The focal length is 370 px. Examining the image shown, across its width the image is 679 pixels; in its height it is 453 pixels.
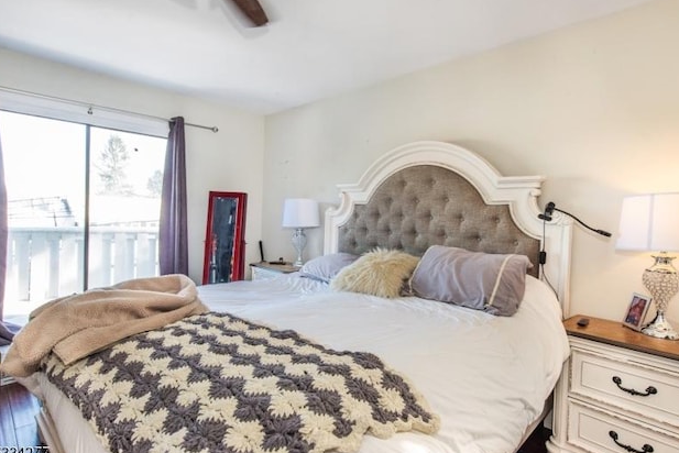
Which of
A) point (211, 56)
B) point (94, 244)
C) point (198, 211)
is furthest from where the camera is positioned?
point (198, 211)

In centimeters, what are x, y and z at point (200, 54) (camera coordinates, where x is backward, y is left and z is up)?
(-268, 99, 124)

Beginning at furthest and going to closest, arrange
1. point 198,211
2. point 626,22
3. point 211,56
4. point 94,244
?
point 198,211 > point 94,244 > point 211,56 > point 626,22

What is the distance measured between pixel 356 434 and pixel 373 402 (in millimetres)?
123

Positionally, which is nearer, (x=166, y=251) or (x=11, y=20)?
(x=11, y=20)

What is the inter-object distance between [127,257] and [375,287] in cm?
251

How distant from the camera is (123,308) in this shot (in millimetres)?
1418

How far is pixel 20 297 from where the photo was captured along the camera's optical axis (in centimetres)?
292

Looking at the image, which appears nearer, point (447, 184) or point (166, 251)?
point (447, 184)

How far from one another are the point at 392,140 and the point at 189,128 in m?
2.03

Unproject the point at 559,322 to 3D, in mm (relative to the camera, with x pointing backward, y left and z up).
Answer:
(-1819, -1081, -473)

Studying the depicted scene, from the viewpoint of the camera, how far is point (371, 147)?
317cm

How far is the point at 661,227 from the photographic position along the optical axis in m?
1.58

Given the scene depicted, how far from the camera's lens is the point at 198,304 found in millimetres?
1695

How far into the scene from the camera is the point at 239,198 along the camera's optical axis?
384 cm

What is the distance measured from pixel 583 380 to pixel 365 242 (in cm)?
165

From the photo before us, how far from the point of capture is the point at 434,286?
2038 millimetres

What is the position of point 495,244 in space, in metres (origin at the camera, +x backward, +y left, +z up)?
(-2.27, -0.96, -0.11)

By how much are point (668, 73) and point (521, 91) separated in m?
0.70

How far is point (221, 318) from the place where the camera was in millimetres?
1526

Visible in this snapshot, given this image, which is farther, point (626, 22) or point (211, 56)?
point (211, 56)

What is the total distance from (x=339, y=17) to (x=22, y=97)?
95.1 inches

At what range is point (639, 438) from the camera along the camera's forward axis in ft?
5.10
